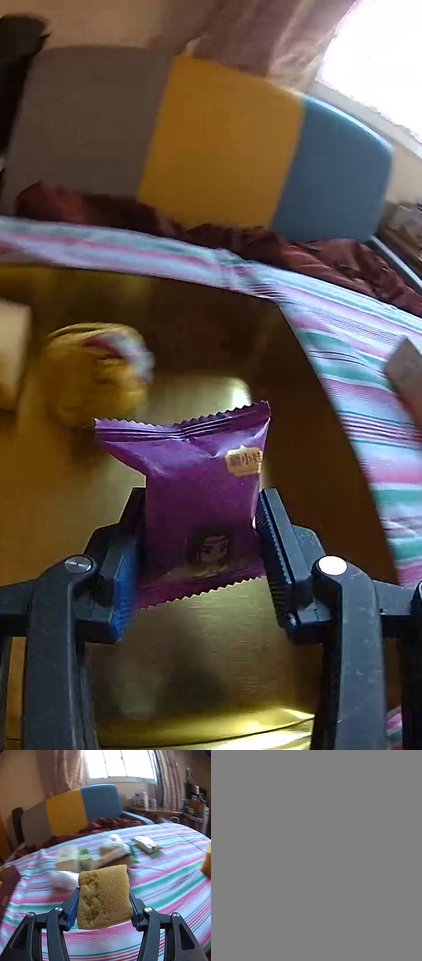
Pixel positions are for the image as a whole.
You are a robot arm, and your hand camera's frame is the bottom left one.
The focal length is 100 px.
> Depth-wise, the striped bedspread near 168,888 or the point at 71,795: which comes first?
The striped bedspread near 168,888 is the nearer one.
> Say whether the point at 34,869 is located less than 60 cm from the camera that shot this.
Yes.
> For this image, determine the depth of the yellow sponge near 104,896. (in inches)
About 3.5 in from the camera.
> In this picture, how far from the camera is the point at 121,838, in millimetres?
Roughly 389 mm.
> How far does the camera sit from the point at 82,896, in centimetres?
9.5 cm from the camera.
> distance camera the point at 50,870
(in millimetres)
264 mm.
